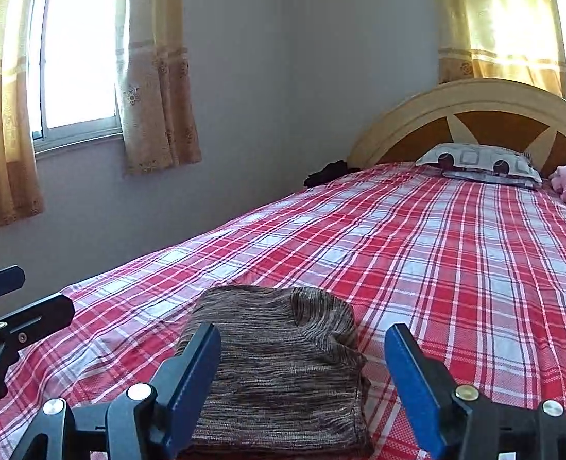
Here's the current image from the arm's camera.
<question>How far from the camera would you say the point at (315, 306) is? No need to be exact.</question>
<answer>13 inches.</answer>
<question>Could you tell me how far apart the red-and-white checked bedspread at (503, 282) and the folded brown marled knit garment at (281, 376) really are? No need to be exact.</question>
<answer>16 inches.</answer>
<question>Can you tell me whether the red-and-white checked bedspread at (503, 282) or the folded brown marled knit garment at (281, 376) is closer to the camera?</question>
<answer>The folded brown marled knit garment.</answer>
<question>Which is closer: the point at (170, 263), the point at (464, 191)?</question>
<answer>The point at (170, 263).</answer>
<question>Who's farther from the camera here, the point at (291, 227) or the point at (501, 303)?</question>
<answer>The point at (291, 227).</answer>
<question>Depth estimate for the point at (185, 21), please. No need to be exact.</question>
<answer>52 inches.</answer>
